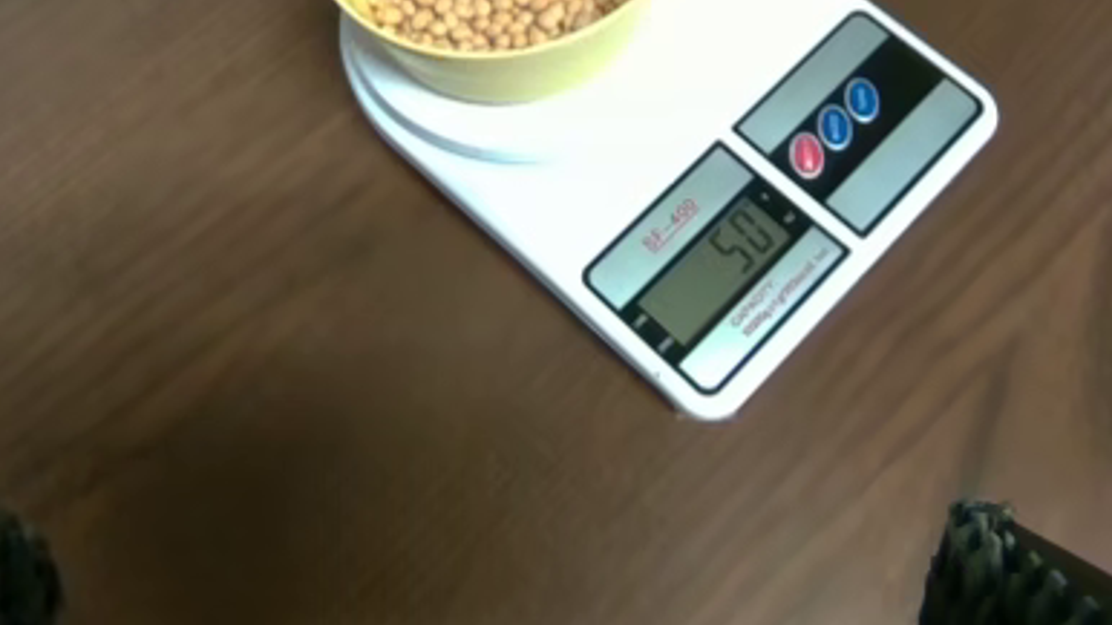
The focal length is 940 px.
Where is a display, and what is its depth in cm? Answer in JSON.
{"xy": [741, 243], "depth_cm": 29.6}
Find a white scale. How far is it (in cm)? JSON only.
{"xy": [698, 191], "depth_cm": 30.3}
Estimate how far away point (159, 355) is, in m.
0.321
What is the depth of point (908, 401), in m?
0.286
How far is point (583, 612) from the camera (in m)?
0.270
